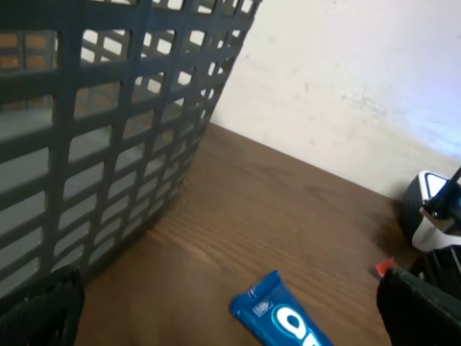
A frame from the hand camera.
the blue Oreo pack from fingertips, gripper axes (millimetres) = right by 36; down by 154; forward by 122
